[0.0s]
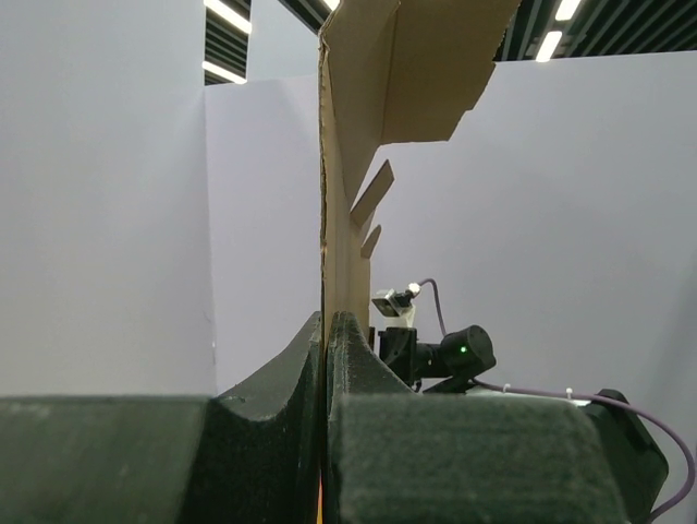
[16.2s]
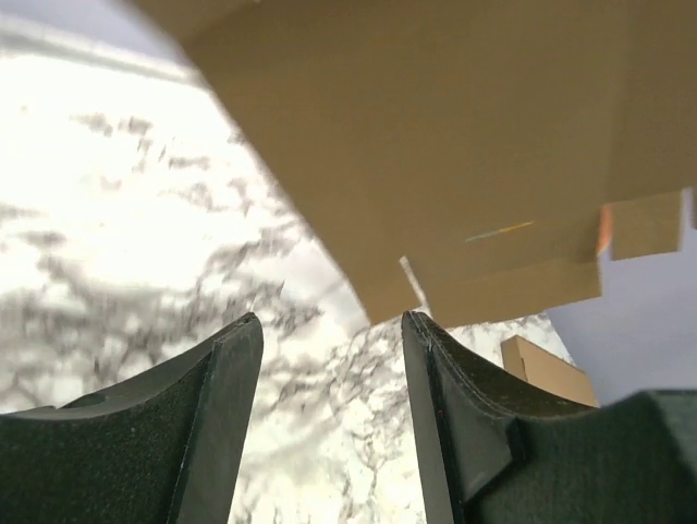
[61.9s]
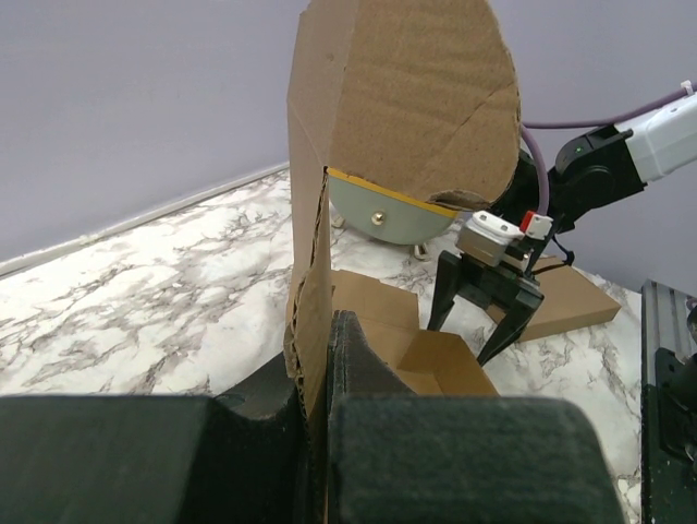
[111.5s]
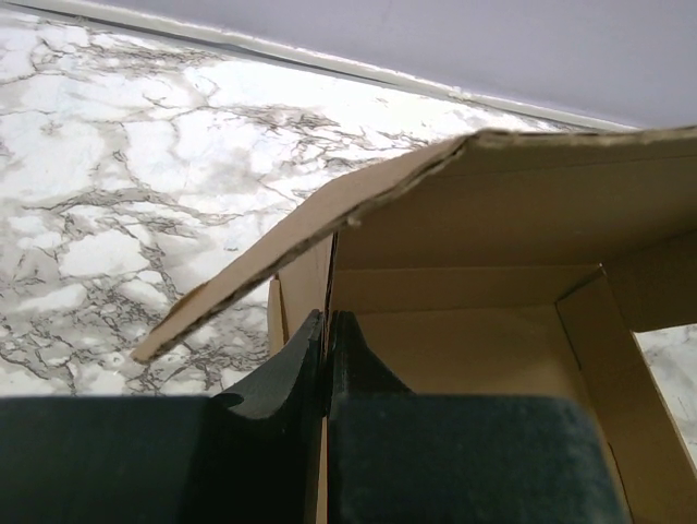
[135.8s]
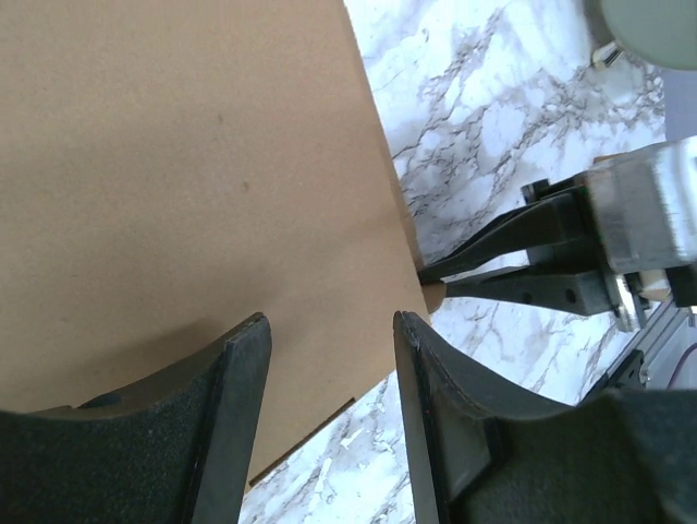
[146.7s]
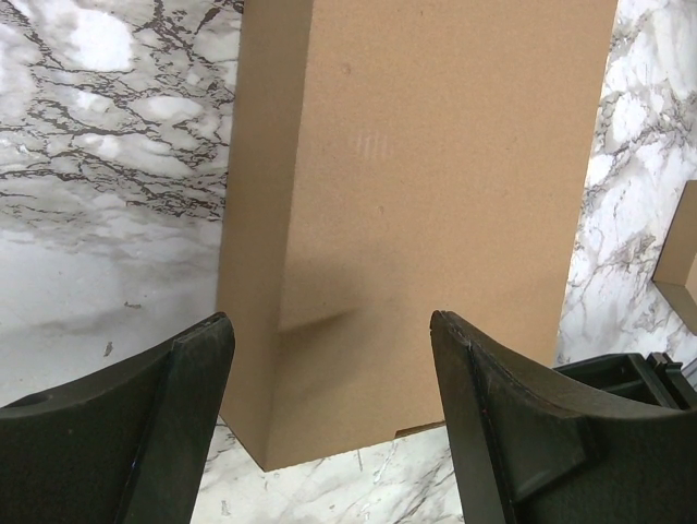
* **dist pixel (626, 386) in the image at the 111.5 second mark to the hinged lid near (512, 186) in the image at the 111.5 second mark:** 229 millimeters
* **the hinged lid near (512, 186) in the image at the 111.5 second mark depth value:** 156 millimeters
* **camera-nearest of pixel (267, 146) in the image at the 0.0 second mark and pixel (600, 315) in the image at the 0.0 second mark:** pixel (600, 315) in the image at the 0.0 second mark
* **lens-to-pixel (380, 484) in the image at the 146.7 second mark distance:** 278 millimeters
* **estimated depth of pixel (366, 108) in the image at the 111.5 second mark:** 452 millimeters
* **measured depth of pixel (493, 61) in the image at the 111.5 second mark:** 489 millimeters
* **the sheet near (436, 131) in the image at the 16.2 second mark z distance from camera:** 273 millimeters
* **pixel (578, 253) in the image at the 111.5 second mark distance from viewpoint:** 266 millimeters
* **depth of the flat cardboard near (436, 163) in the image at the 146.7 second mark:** 170 millimeters
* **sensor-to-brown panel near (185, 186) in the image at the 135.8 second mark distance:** 148 millimeters
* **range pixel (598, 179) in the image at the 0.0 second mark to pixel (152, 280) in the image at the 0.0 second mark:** 875 millimeters
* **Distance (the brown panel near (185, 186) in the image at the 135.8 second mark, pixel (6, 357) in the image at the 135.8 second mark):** 73 millimeters
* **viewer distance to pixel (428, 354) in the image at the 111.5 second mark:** 326 millimeters
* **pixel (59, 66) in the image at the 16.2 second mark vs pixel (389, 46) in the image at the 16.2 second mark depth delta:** 207 millimeters
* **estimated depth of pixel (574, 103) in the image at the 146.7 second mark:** 217 millimeters
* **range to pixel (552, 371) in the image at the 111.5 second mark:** 342 millimeters
